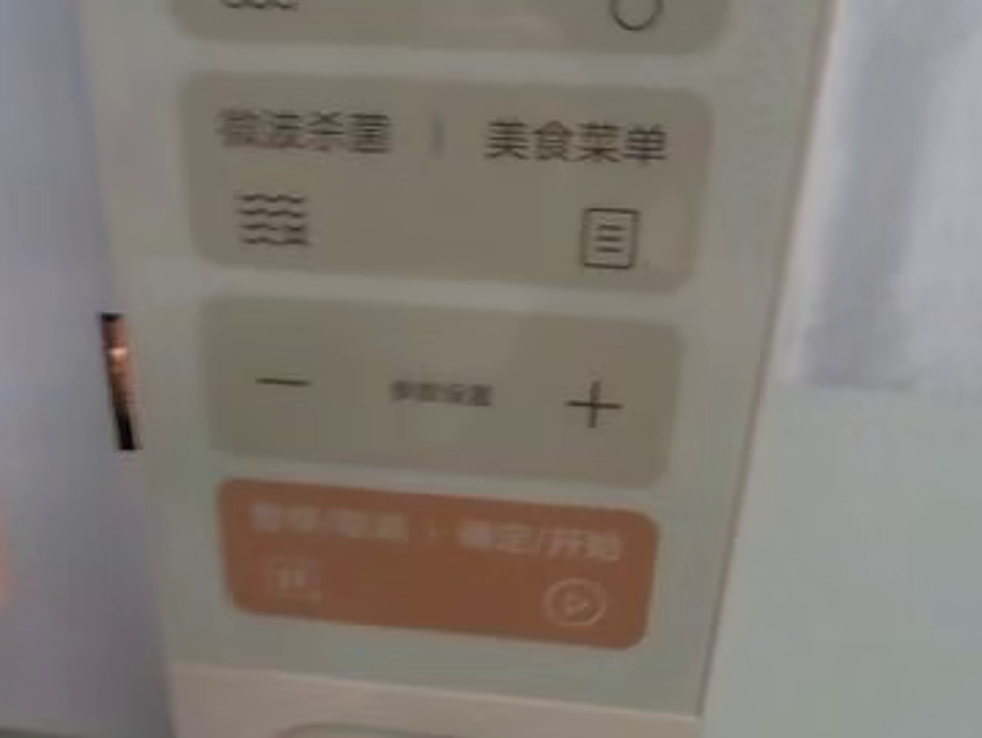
the button located at (314, 379) len (meters) = 0.058
the button located at (314, 379) range from camera (meters) = 0.136
